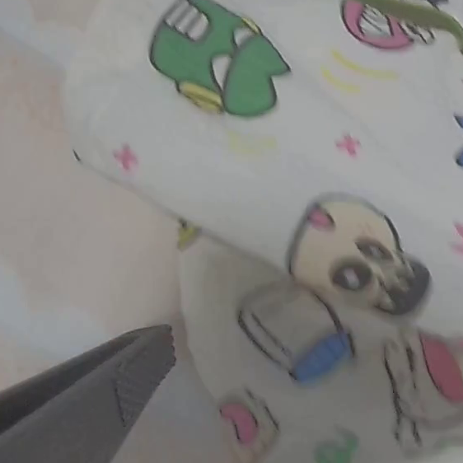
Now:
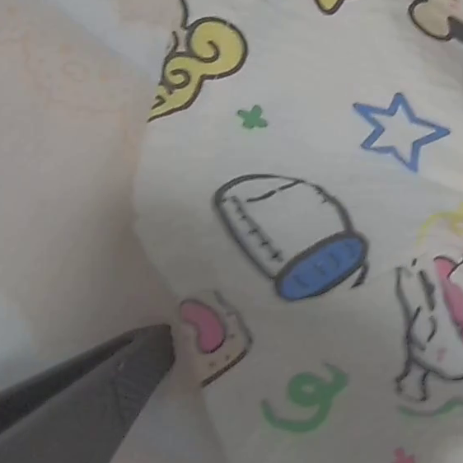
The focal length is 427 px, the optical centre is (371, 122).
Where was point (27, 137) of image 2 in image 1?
[105, 198]
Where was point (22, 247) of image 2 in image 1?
[107, 277]
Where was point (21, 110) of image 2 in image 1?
[99, 179]
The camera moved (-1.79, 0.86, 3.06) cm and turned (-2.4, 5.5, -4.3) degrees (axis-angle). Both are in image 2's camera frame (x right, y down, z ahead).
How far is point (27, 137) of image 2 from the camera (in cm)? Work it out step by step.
Match in image 1: (105, 198)
Lens distortion: too large to triangulate
Estimated depth: about 7.8 cm
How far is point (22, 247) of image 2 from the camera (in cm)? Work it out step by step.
Match in image 1: (107, 277)
Lens distortion: too large to triangulate
Estimated depth: about 7.0 cm
